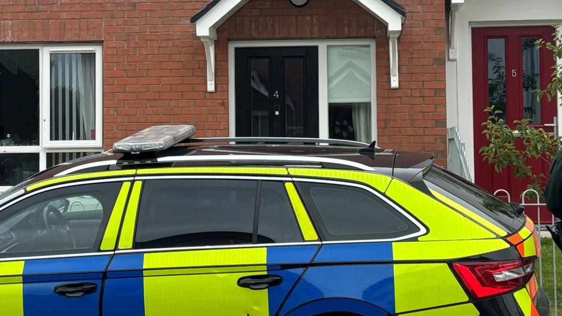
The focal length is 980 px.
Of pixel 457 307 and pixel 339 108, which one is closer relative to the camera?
pixel 457 307

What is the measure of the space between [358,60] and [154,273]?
550 centimetres

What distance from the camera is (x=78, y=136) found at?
1047 cm

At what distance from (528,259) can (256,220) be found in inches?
58.6

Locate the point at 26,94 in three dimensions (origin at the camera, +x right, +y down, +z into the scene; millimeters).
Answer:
(-2742, -681, 10481)

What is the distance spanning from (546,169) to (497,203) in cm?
523

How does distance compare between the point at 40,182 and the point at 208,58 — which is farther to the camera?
the point at 208,58

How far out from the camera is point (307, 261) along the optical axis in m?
5.33

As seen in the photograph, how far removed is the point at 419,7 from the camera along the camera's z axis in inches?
400

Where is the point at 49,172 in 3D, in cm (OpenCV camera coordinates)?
(-142, 9, 599)

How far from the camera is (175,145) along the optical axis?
6291 mm

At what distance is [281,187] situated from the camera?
5532 millimetres

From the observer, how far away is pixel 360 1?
945 cm

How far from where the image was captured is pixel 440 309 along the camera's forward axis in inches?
207

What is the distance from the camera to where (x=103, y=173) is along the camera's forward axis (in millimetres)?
5640

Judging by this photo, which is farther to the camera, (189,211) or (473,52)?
(473,52)

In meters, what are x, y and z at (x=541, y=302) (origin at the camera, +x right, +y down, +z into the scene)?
(1.44, 0.80, 5.56)

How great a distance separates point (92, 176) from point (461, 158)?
488 centimetres

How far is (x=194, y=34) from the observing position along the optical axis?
1024cm

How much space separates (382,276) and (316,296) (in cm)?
37

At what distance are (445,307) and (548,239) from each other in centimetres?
529
